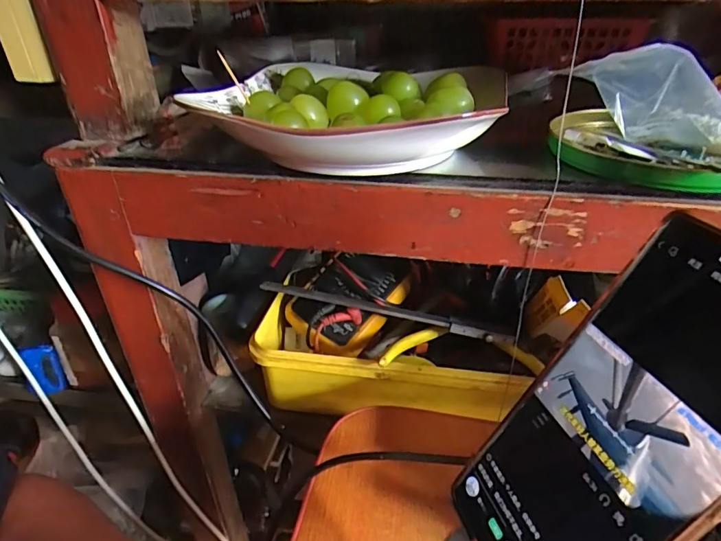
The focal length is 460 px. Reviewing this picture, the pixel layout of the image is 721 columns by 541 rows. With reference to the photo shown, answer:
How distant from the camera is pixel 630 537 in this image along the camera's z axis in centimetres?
15.9

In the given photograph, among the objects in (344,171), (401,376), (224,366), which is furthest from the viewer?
(224,366)

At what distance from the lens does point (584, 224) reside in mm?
262

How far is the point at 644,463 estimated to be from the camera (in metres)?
0.161

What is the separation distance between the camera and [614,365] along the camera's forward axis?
18.0cm

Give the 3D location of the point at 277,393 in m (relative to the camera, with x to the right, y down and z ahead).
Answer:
(-0.075, 0.110, 0.415)

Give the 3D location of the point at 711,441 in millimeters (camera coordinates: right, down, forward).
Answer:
(111, 54, 146)

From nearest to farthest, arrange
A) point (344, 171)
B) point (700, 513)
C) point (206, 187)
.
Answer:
point (700, 513) → point (344, 171) → point (206, 187)

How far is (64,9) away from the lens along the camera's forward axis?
266 mm

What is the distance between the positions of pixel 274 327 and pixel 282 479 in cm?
27.0

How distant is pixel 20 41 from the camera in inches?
11.32

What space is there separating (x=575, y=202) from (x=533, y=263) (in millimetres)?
43

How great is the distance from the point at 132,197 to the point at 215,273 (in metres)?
0.256

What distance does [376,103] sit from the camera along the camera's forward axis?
0.296 metres

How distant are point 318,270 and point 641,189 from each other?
0.297 metres

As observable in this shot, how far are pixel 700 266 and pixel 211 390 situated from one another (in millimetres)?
413

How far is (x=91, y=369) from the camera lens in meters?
0.576

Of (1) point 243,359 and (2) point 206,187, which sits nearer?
(2) point 206,187

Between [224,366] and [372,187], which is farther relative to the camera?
[224,366]

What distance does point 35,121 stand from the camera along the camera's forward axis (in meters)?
0.400

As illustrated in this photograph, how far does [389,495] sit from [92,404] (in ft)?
1.589

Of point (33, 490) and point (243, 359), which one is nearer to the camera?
point (33, 490)

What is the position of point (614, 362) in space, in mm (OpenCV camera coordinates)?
(99, 36, 181)
